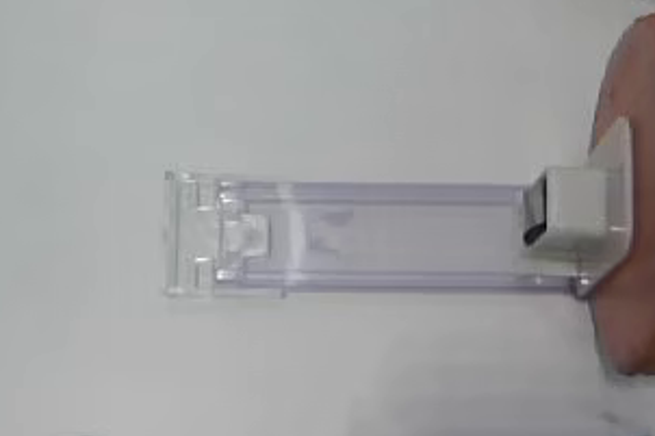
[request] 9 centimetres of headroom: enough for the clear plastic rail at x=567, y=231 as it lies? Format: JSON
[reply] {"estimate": true}
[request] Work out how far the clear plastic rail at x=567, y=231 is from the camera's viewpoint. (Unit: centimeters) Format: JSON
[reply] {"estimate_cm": 29}
